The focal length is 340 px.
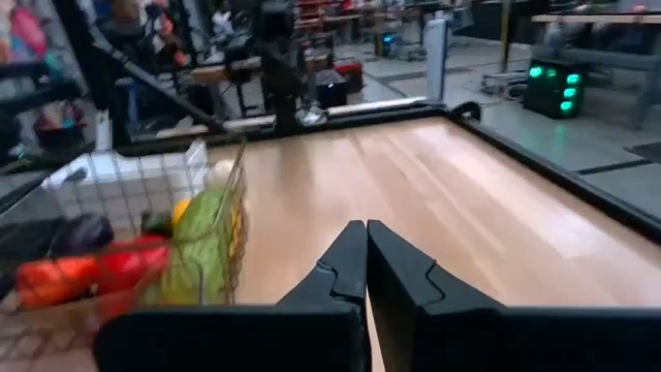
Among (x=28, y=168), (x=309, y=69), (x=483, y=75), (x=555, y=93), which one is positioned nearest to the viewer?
(x=309, y=69)

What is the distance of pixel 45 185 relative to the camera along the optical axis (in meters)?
0.440

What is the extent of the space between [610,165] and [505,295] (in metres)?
2.939

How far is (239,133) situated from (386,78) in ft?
12.778

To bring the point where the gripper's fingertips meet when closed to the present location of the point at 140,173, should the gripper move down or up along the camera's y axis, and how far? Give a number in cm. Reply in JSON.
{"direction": "up", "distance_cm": 3.6}

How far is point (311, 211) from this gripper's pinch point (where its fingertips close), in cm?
36.2

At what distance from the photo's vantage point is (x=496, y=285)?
321 mm

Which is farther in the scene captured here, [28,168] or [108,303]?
[28,168]

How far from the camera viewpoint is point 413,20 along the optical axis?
15.976 ft

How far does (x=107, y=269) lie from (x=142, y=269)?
3.2cm

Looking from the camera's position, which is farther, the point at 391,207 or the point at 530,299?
the point at 391,207

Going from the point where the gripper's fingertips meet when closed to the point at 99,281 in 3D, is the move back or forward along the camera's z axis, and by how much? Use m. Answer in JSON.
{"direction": "forward", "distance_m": 0.192}

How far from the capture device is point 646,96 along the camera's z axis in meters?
3.204

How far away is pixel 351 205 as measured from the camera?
47.3 cm

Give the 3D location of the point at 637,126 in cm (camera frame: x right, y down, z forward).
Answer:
(290.6, -56.4, 311.9)

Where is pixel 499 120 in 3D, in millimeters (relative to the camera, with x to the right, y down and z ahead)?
(1849, -719, 3617)

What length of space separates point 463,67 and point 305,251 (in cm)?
540.0

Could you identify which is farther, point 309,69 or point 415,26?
point 415,26

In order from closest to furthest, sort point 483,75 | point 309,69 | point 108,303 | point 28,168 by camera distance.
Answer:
1. point 108,303
2. point 309,69
3. point 28,168
4. point 483,75

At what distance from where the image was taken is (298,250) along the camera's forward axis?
39.4 centimetres

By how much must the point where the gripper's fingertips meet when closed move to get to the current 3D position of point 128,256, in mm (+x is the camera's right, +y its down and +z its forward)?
(-195, 46, 196)

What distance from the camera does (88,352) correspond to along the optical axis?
0.293m

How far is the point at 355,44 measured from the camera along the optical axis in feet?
16.163

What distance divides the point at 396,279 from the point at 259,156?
2.104 ft

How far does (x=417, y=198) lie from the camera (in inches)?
18.62

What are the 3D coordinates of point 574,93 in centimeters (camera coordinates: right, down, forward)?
(255.8, -96.9, 344.9)

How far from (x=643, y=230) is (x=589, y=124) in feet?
12.238
